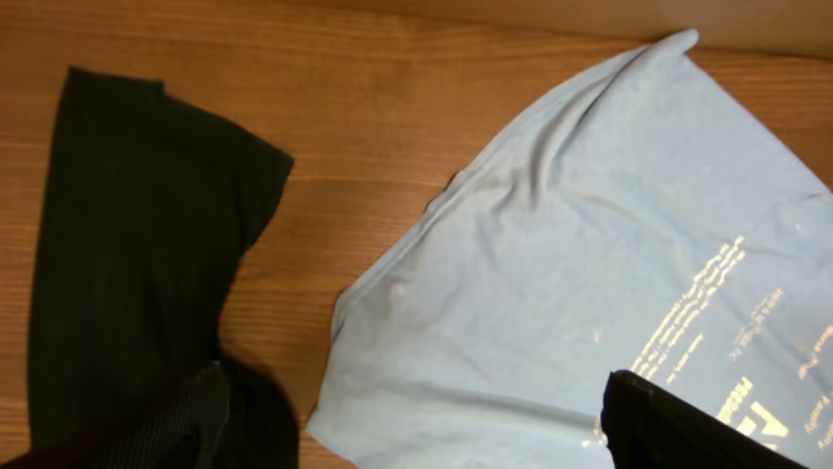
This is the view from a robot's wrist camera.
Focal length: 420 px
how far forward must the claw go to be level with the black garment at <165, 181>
Close to 0.279 meters.
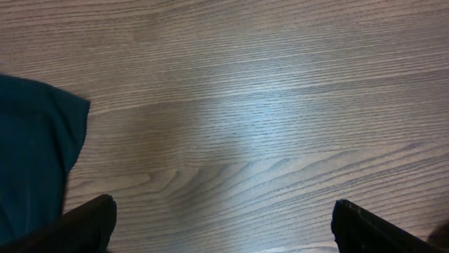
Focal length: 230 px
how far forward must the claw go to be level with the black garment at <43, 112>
Close to 0.190 meters.
